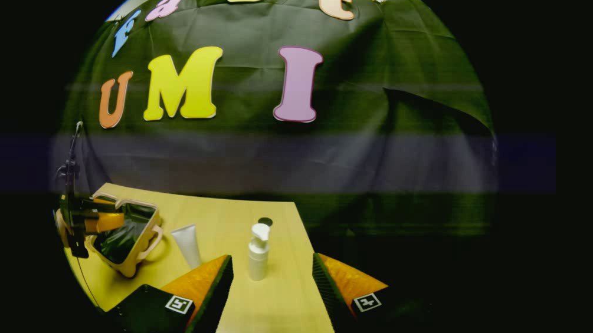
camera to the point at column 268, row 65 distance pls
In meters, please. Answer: roughly 0.649 meters
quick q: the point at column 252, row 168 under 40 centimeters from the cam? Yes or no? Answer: no
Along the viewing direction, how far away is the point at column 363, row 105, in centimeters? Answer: roughly 80.3 centimeters
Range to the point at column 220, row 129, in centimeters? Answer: roughly 70.1 centimeters
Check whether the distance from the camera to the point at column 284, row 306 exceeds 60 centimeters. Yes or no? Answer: no
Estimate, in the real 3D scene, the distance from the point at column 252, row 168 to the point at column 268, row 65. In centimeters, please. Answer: roughly 48.4 centimeters
